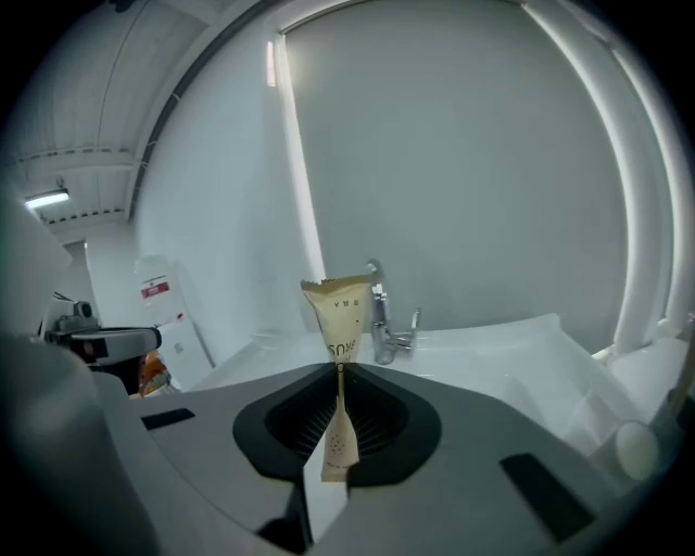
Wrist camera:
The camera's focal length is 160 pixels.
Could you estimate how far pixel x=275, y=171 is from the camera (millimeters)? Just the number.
430

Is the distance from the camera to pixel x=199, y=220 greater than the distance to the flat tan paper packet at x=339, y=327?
yes

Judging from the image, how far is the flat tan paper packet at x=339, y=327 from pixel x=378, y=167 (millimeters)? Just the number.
519

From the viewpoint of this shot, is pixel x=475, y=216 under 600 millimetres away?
yes

